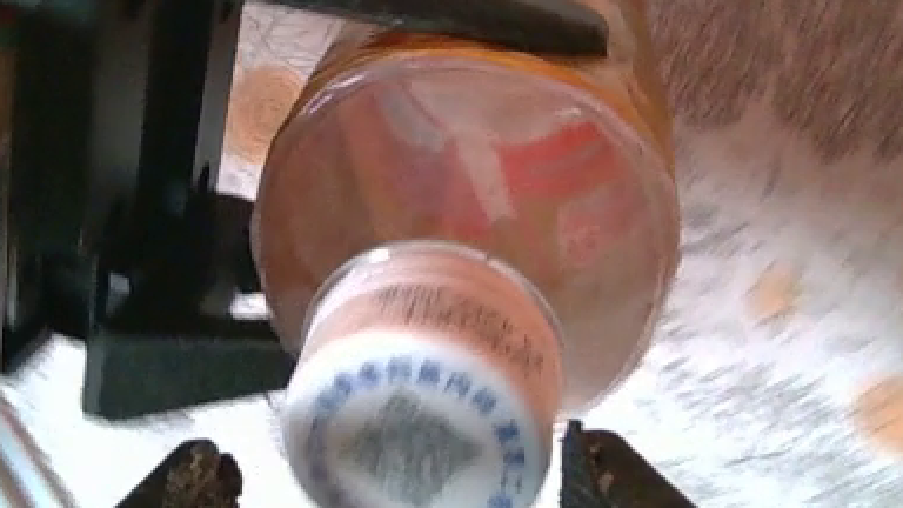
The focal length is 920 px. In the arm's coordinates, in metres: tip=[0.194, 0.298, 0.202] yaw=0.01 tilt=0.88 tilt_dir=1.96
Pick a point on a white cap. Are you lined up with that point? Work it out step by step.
White cap: pixel (417, 412)
Going straight down, the gripper lands at: (396, 479)
Error right in the image ~ 0.004 m
Error up in the image ~ 0.006 m
Image right, in the arm's axes = (cos(yaw), sin(yaw)) = (cos(0.01), sin(0.01)) = (1.000, 0.010)
Image up, in the arm's axes = (-sin(yaw), cos(yaw)) = (-0.010, 1.000)
Move = error right * image right + error up * image up = 0.004 * (1.000, 0.010) + 0.006 * (-0.010, 1.000) = (0.004, 0.006) m
Goal = tip + move = (0.194, 0.298) + (0.004, 0.006) = (0.198, 0.304) m
Length of the move = sqrt(0.004**2 + 0.006**2) = 0.007 m
Lined up (within 0.02 m)? 0.007 < 0.02, so yes
